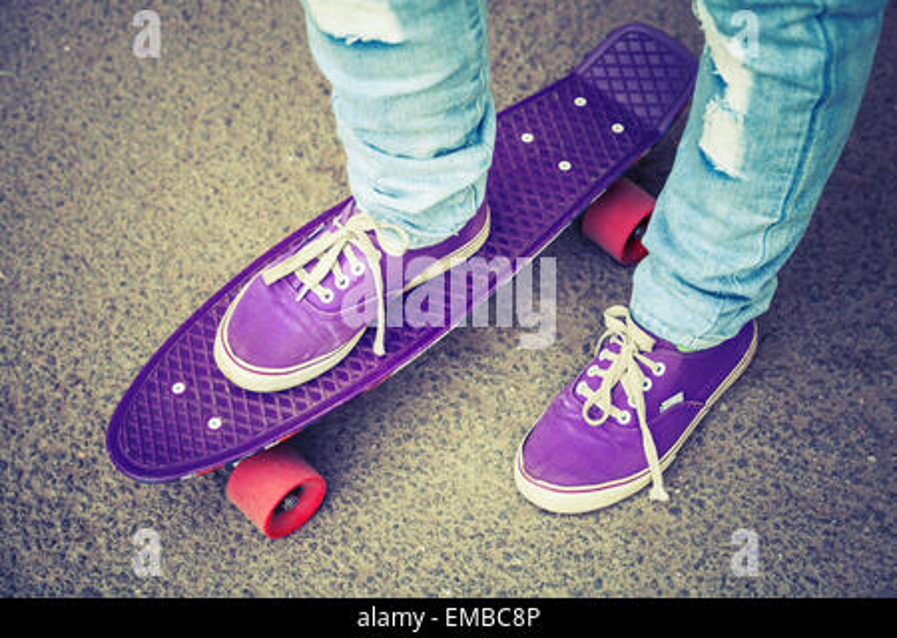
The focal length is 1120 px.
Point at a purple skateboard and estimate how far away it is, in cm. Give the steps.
Location: (525, 220)
Edges: (130, 475), (692, 56)
Apparent span = sqrt((692 - 130)**2 + (475 - 56)**2) = 701 px
Real span ~ 54.9 cm
Distance from the camera = focal length * real span / apparent span = 1120 * 54.9 / 701 = 87.7 cm
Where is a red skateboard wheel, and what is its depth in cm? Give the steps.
Location: (276, 491)
Edges: (230, 479), (319, 503)
Apparent span = sqrt((319 - 230)**2 + (503 - 479)**2) = 92 px
Real span ~ 6.7 cm
Distance from the camera = focal length * real span / apparent span = 1120 * 6.7 / 92 = 81.6 cm
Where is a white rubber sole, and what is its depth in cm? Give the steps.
Location: (329, 359)
Edges: (230, 379), (487, 238)
Apparent span = sqrt((487 - 230)**2 + (379 - 238)**2) = 293 px
Real span ~ 21.1 cm
Distance from the camera = focal length * real span / apparent span = 1120 * 21.1 / 293 = 80.7 cm
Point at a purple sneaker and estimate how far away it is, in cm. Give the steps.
Location: (327, 298)
Edges: (218, 365), (485, 204)
Apparent span = sqrt((485 - 218)**2 + (365 - 204)**2) = 312 px
Real span ~ 22.3 cm
Distance from the camera = focal length * real span / apparent span = 1120 * 22.3 / 312 = 80.1 cm
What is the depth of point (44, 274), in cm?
94.8
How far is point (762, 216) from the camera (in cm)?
68.8
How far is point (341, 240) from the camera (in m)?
0.803
